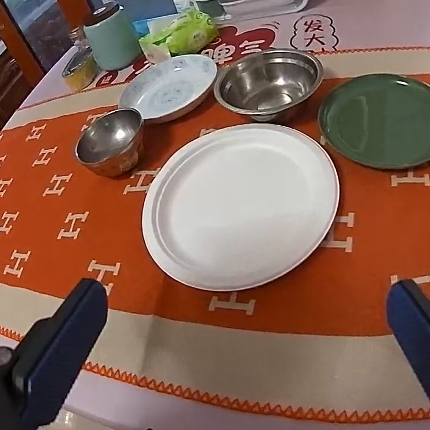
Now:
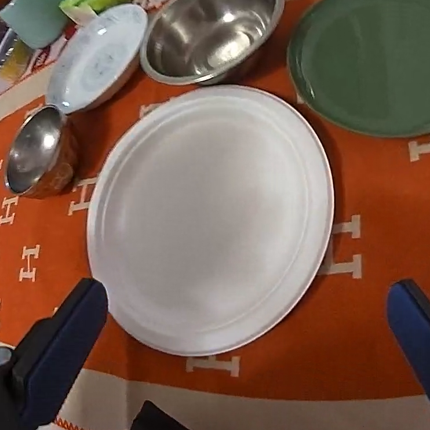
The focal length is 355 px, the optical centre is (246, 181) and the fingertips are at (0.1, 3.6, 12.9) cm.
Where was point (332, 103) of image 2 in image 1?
[345, 144]
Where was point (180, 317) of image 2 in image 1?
[212, 267]
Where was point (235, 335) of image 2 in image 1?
[252, 279]
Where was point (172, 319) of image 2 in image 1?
[205, 268]
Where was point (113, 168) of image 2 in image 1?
[176, 163]
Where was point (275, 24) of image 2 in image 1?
[313, 91]
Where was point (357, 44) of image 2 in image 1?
[366, 112]
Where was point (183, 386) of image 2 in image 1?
[204, 322]
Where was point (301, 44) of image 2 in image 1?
[329, 105]
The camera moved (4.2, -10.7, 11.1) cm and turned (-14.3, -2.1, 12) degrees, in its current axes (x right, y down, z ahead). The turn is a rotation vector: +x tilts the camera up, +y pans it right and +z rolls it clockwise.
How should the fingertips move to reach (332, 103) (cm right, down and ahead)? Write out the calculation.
Same point in image 1: (345, 144)
Lens distortion: small
With the camera's turn undone = (345, 144) rotated by (14.3, 2.1, -12) degrees = (346, 26)
Shift in y = 26 - 103 = -77 px
Pixels from centre = 26 - 181 = -155 px
Depth = (focal length × move down - pixels from centre × move ahead) / shift = (355 × (-10.7) - (-155) × 11.1) / (-77) = (-3798.5 - (-1720.5)) / (-77) = -2078 / (-77) = 27.0 cm
Right of the camera ≈ 6.8 cm
Down from the camera ≈ -6.2 cm
Offset = (right, down, depth) - fingertips = (6.8, -6.2, 27.0) - (0.1, 3.6, 12.9) = (6.7, -9.8, 14.1) cm
Between the fingers? no
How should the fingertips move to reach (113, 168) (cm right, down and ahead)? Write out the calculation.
Same point in image 1: (176, 163)
Lens distortion: small
With the camera's turn undone = (176, 163) rotated by (14.3, 2.1, -12) degrees = (175, 87)
Shift in y = 87 - 168 = -81 px
Pixels from centre = 87 - 181 = -94 px
Depth = (focal length × move down - pixels from centre × move ahead) / shift = (355 × (-10.7) - (-94) × 11.1) / (-81) = (-3798.5 - (-1043.4)) / (-81) = -2755.1 / (-81) = 34.0 cm
Right of the camera ≈ -13.5 cm
Down from the camera ≈ -1.3 cm
Offset = (right, down, depth) - fingertips = (-13.5, -1.3, 34.0) - (0.1, 3.6, 12.9) = (-13.6, -4.9, 21.1) cm
Between the fingers? no
